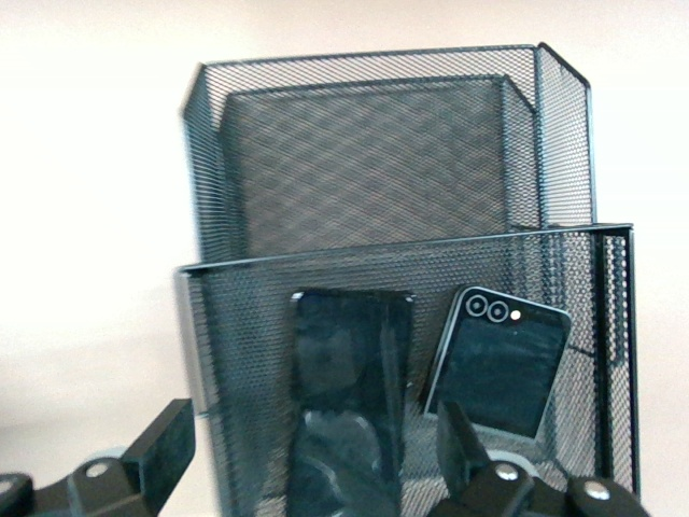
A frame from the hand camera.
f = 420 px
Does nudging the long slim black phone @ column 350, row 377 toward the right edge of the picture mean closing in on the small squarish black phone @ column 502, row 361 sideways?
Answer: yes
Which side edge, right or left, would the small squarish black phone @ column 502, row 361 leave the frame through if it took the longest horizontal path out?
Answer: left
